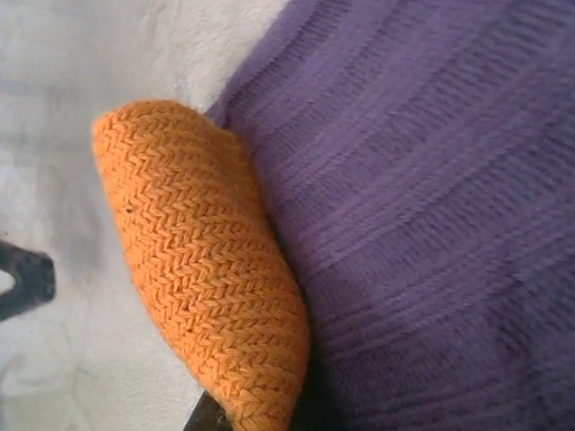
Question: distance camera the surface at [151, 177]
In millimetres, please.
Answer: 85 mm.

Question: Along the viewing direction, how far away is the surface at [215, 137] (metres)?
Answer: 0.101 m.

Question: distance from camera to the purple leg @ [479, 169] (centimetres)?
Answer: 6.9 cm.

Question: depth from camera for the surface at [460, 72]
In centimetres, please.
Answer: 7.3 cm.

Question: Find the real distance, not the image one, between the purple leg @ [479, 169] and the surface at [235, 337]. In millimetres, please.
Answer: 41 mm.

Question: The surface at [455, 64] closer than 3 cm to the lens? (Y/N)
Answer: N.

